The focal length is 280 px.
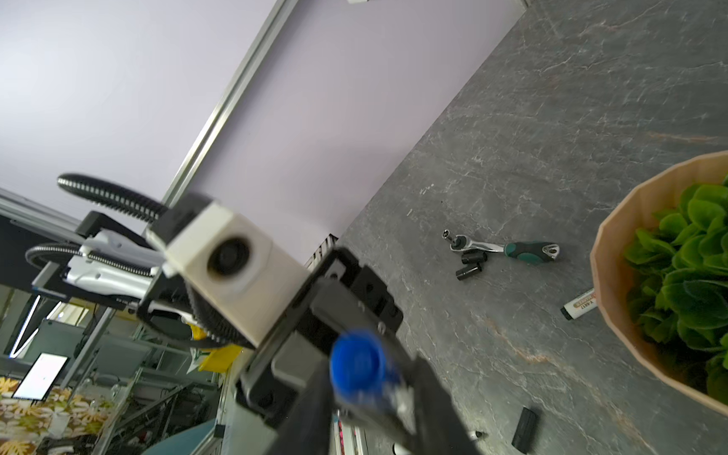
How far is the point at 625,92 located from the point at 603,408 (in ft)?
1.117

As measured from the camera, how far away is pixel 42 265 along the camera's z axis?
1.119ft

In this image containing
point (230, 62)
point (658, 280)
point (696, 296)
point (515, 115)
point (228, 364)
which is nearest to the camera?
point (696, 296)

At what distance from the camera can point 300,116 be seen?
0.643m

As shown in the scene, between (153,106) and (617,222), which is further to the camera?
(153,106)

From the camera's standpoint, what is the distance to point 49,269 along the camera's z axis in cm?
33.8

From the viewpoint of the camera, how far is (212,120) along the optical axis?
0.600 meters

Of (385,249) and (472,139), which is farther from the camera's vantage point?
(385,249)

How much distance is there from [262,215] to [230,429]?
52.8 cm

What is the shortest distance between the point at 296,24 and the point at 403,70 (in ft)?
0.792

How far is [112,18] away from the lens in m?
0.507

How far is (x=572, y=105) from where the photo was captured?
1.282 ft

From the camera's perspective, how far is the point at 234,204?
28.63 inches

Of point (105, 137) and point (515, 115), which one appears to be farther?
point (105, 137)

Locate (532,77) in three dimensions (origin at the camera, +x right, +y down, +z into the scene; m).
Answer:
(0.295, -0.247, 0.476)

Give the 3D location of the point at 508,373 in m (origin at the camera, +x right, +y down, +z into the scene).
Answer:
(0.159, 0.149, 0.313)

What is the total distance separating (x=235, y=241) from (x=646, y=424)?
32.4cm

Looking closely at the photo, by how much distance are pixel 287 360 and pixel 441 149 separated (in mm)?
534

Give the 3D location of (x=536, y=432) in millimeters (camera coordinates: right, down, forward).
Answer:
(165, 182, 274)

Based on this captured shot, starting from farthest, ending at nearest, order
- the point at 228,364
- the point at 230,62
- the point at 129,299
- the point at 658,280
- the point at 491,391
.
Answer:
the point at 228,364 → the point at 230,62 → the point at 129,299 → the point at 491,391 → the point at 658,280

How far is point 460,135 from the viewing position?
0.563 meters

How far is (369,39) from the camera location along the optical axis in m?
0.588

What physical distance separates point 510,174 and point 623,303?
267 millimetres
